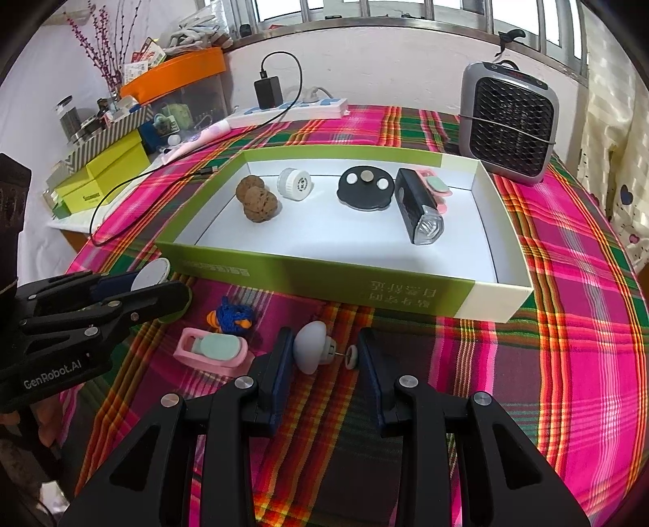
Operator: Camera distance of the pink-and-mint case at pixel (x=213, y=349)?
Robot: 112mm
Operator: How far off is the white cap at pixel (x=294, y=183) from whoever took this picture?
Robot: 200mm
Operator: Checking: how far is the black torch at pixel (x=418, y=211) from my camera right now?
Robot: 152mm
Operator: Let me know the depth of the box at pixel (x=284, y=268).
Robot: 131mm
Operator: distance from camera to the grey fan heater at pixel (x=507, y=126)?
Robot: 170mm
Operator: What depth would a depth sensor at the camera report for the lavender mushroom-shaped knob at pixel (x=310, y=351)?
Robot: 106mm
Operator: what is distance of pixel (x=334, y=401) to the camera
Robot: 111mm
